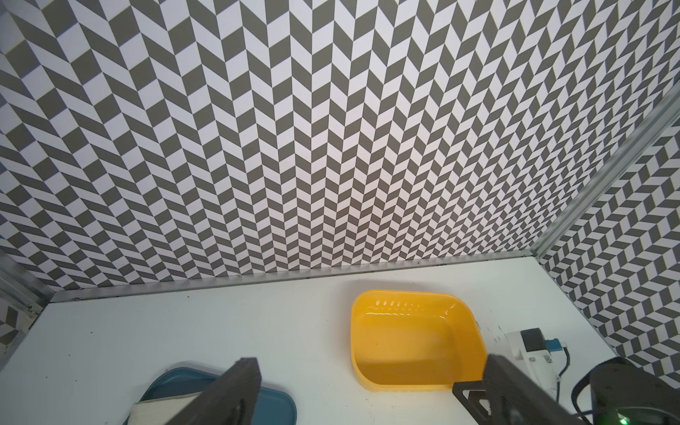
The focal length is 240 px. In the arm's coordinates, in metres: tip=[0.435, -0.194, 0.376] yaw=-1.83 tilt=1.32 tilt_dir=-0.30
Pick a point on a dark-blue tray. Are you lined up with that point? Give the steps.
Dark-blue tray: at (180, 381)
Where the gripper would land, going straight down: below the picture
Gap right in the picture ≈ -0.211 m
Gap up in the picture ≈ 0.084 m
Picture right, in the arm's axes = (cos(yaw), sin(yaw)) = (cos(-1.83), sin(-1.83)) = (-0.256, -0.967)
Picture up, in the arm's axes = (-sin(yaw), cos(yaw)) = (0.967, -0.256)
Move = gap right × picture right + gap up × picture up = -0.211 × (-0.256, -0.967) + 0.084 × (0.967, -0.256) = (0.135, 0.183) m
Target = tip + move = (0.435, -0.194) + (0.135, 0.183) = (0.570, -0.011) m
Length of the move = √(0.135² + 0.183²) = 0.227 m
Lined up (within 0.02 m)? 0.227 ≥ 0.02, so no
